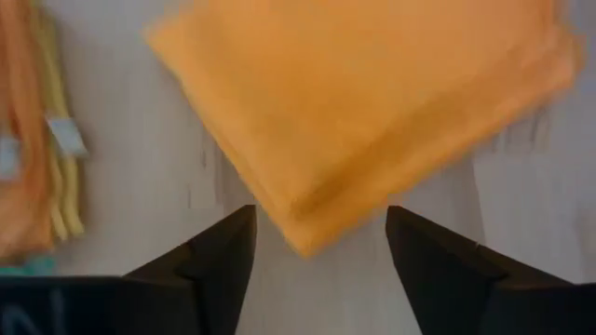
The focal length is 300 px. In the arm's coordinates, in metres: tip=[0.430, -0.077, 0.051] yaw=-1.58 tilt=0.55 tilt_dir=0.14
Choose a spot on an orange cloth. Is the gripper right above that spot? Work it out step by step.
Orange cloth: at (348, 91)
Spot straight below the gripper: (328, 225)
Gap right in the image: about 0.011 m
Gap up in the image: about 0.067 m
Image right, in the arm's axes = (cos(yaw), sin(yaw)) = (cos(-1.58), sin(-1.58)) = (-0.009, -1.000)
Image up, in the arm's axes = (-sin(yaw), cos(yaw)) = (1.000, -0.009)
Move = gap right * image right + gap up * image up = 0.011 * (-0.009, -1.000) + 0.067 * (1.000, -0.009) = (0.067, -0.012) m
New position = tip + move = (0.430, -0.077) + (0.067, -0.012) = (0.497, -0.089) m
Distance to move = sqrt(0.067^2 + (-0.012)^2) = 0.068 m
Lined up (within 0.02 m)? 0.068 >= 0.02, so no
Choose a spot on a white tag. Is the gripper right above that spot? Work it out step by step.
White tag: at (62, 127)
Spot straight below the gripper: (328, 225)
Gap right in the image: about -0.142 m
Gap up in the image: about 0.053 m
Image right, in the arm's axes = (cos(yaw), sin(yaw)) = (cos(-1.58), sin(-1.58)) = (-0.009, -1.000)
Image up, in the arm's axes = (-sin(yaw), cos(yaw)) = (1.000, -0.009)
Move = gap right * image right + gap up * image up = -0.142 * (-0.009, -1.000) + 0.053 * (1.000, -0.009) = (0.054, 0.142) m
New position = tip + move = (0.430, -0.077) + (0.054, 0.142) = (0.484, 0.065) m
Distance to move = sqrt(0.054^2 + 0.142^2) = 0.152 m
Lined up (within 0.02 m)? 0.152 >= 0.02, so no
